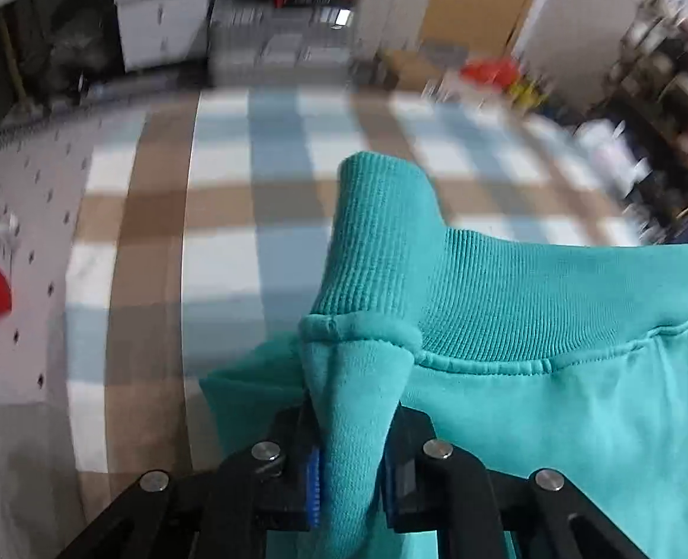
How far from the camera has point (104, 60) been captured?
99.7 centimetres

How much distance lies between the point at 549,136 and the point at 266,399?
1.906ft

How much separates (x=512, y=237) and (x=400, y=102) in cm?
24.9

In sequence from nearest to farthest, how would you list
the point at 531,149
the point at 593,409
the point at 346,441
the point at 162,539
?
the point at 162,539 → the point at 346,441 → the point at 593,409 → the point at 531,149

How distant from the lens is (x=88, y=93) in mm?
1054

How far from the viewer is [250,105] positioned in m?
0.42

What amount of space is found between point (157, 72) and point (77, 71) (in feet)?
1.17

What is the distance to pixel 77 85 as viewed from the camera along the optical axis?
1.01m

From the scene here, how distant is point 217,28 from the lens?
2.803ft

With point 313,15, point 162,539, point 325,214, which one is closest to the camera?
point 162,539

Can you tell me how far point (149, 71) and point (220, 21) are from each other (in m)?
0.46

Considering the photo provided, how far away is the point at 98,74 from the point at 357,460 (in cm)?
160.5

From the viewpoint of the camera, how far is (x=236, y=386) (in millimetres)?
201

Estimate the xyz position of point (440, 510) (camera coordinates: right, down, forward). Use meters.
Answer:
(0.019, 0.046, 0.061)

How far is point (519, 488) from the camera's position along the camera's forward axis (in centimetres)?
6.2

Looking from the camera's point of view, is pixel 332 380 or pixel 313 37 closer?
pixel 332 380

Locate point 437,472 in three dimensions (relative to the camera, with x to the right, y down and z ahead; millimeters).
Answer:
(20, 41, 68)

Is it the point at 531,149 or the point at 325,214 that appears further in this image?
the point at 531,149

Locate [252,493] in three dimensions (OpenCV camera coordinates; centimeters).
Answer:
(-1.8, 4.2, 6.1)

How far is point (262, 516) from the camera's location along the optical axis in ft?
0.20

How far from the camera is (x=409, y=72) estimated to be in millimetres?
1072

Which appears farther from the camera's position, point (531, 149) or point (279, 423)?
point (531, 149)

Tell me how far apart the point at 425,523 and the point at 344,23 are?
48.34 inches
